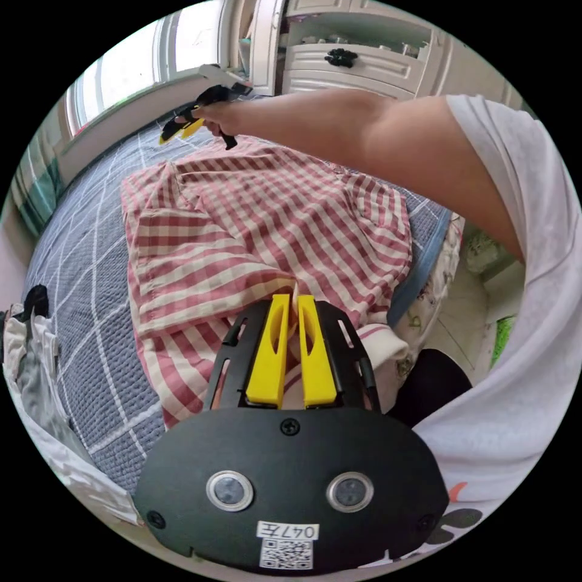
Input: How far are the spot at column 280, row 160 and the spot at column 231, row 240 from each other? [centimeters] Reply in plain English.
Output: The distance is about 26.5 cm.
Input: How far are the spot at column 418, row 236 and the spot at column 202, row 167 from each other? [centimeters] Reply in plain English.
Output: The distance is about 51.1 cm.
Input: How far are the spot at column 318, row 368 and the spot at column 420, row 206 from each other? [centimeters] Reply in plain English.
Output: The distance is about 48.1 cm.
